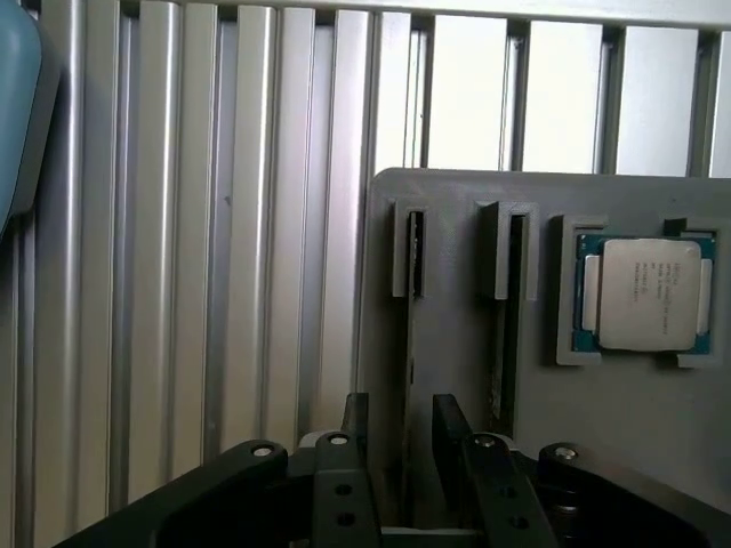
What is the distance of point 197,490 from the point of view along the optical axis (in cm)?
8.5

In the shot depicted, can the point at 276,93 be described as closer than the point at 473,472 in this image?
No

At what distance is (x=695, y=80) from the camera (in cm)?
18.8

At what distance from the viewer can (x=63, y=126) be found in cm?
18.5

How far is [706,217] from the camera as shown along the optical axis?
181mm

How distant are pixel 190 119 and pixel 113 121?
32 millimetres

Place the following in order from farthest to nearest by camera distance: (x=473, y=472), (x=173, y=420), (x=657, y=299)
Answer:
(x=173, y=420) > (x=657, y=299) > (x=473, y=472)

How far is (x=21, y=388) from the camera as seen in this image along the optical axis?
7.56 inches

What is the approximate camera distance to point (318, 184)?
190 mm

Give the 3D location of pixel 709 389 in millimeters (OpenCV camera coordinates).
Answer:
(143, 46, 184)

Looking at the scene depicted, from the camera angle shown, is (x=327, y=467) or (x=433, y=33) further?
(x=433, y=33)

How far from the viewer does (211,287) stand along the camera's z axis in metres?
0.191

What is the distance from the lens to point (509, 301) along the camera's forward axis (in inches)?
6.34

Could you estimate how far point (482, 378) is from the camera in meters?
0.184

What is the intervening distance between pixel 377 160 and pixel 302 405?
10.9 centimetres

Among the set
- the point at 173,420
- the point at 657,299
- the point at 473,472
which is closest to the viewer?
the point at 473,472

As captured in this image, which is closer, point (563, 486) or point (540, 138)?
point (563, 486)

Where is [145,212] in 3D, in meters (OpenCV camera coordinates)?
(-0.092, -0.028, 0.188)

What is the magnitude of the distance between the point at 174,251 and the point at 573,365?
17.3 centimetres

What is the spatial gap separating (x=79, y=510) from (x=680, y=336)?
25.6 centimetres

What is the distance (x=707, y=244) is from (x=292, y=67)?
0.178m

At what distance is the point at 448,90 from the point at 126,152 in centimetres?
13.8

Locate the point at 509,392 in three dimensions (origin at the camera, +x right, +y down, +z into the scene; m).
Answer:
(0.052, 0.040, 0.159)
